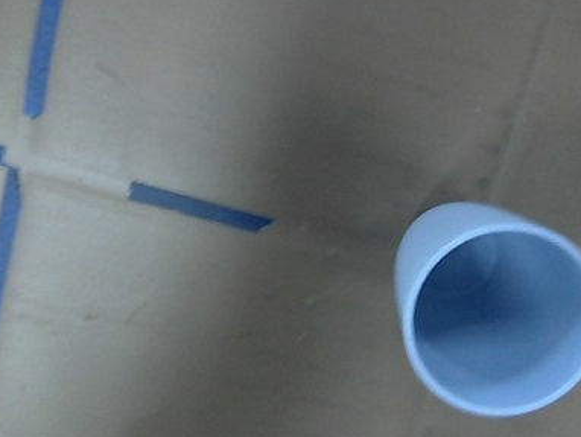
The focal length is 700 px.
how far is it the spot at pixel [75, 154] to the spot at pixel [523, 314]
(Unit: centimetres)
approx. 23.4cm
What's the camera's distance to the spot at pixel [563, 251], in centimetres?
approx. 27.7cm
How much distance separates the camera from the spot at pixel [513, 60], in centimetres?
approx. 34.7cm
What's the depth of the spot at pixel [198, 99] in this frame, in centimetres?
approx. 35.6cm
